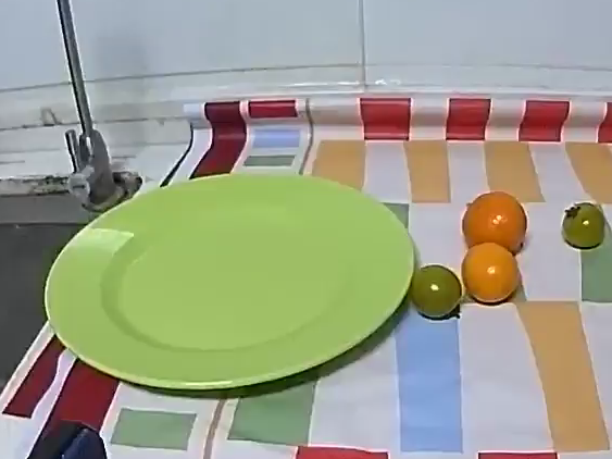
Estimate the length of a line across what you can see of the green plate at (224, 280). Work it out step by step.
Actual span ~ 21.5 cm
Opposite edges: (46, 311), (412, 250)
Apparent span = sqrt((412 - 46)**2 + (311 - 250)**2) = 371 px
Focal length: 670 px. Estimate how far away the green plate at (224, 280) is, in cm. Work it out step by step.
Depth = focal length * actual span / apparent span = 670 * 21.5 / 371 = 38.8 cm
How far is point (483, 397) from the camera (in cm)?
31.3
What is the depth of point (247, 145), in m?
0.573
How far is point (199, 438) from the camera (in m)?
0.293
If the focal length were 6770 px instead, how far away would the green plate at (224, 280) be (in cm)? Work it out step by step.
Depth = focal length * actual span / apparent span = 6770 * 21.5 / 371 = 392.3 cm
